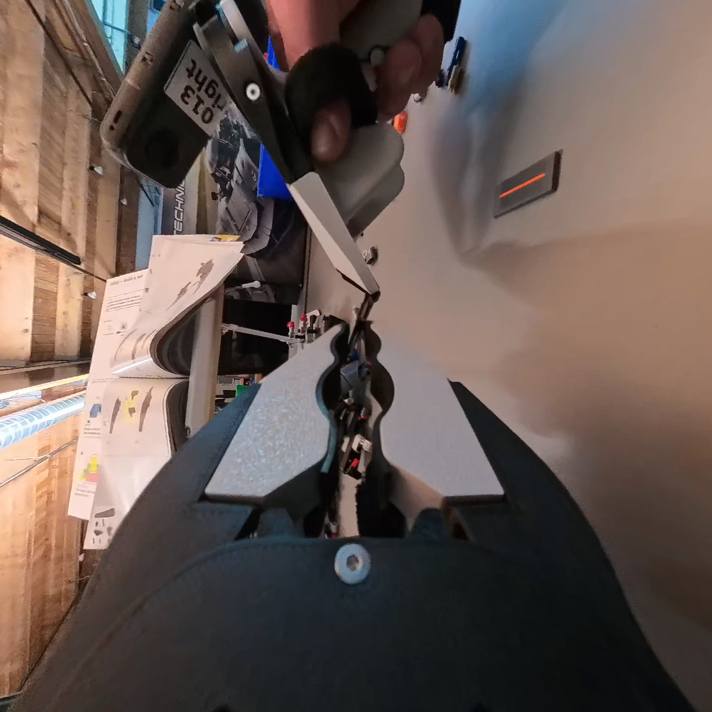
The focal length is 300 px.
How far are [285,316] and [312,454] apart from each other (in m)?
1.301

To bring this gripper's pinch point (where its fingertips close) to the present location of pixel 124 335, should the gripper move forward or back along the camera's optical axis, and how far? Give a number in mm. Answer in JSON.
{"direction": "forward", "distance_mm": 388}

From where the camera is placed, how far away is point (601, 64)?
0.114 m

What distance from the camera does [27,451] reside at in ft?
12.106

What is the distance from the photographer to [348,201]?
0.149 metres

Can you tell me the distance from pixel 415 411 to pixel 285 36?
6.73 inches

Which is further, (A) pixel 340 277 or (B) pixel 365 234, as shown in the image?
(A) pixel 340 277

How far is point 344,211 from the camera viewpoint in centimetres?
15.0

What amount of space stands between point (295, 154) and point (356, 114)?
35 mm

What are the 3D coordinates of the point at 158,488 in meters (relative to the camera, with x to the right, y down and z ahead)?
(-0.043, 0.029, 0.065)

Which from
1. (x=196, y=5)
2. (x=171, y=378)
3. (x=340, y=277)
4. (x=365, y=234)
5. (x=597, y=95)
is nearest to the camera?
(x=597, y=95)

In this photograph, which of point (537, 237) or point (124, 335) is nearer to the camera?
point (537, 237)

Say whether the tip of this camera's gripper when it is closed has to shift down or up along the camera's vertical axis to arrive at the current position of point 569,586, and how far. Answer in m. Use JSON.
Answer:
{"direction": "down", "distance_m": 0.054}

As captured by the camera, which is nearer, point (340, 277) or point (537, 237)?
point (537, 237)

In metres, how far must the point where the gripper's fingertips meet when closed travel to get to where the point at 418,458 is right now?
0.091

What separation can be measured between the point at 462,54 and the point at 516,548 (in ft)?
0.873

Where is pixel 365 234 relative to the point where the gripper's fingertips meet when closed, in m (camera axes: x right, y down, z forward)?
(0.011, -0.116, 0.172)

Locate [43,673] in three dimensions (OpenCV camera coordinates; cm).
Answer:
(-4.3, 4.4, 4.1)

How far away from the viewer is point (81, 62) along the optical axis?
4408mm

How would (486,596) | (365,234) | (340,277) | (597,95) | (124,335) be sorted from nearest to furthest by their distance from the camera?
(486,596), (597,95), (365,234), (340,277), (124,335)

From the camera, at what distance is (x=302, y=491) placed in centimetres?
6.8

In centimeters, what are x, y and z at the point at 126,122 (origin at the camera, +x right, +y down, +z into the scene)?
(-12.7, -12.9, 16.5)

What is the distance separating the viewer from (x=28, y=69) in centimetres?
344.3

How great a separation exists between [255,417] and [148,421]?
42.9 centimetres

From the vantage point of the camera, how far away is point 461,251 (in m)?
0.181

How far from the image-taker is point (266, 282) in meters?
0.604

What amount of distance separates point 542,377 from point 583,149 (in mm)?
92
